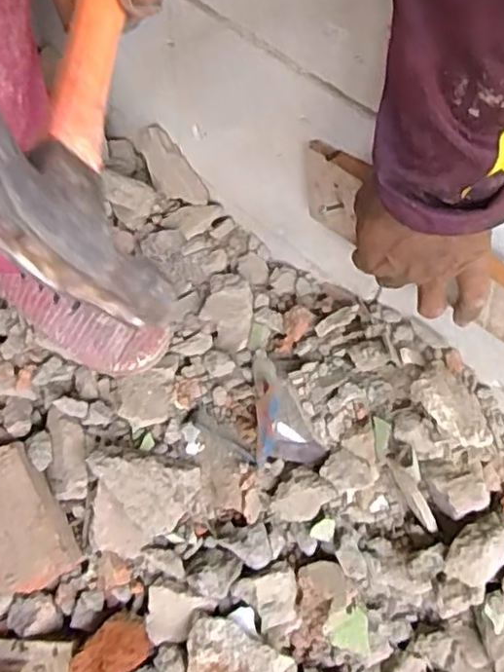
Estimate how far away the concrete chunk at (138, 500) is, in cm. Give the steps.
Endpoints: (91, 503), (195, 503)
Actual span ~ 9.2 cm
Span in pixels = 195 - 91 = 104 px
Focal length ~ 660 px
Distance = focal length * actual span / span in pixels = 660 * 9.2 / 104 = 58.4 cm
